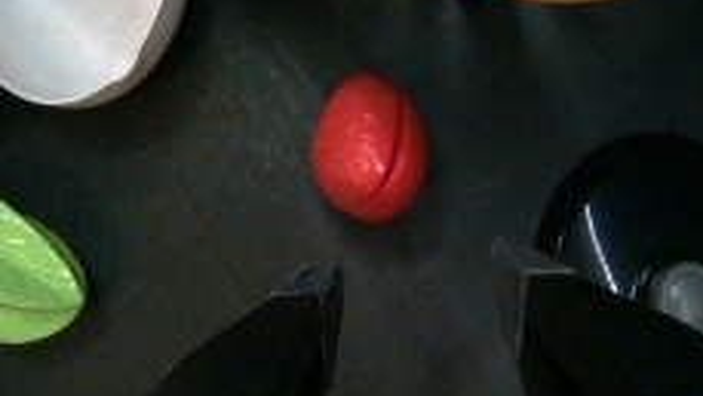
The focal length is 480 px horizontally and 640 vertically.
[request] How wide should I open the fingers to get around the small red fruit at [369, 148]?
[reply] Around 5.1 cm.
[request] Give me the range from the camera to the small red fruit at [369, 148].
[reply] Around 20.0 cm.
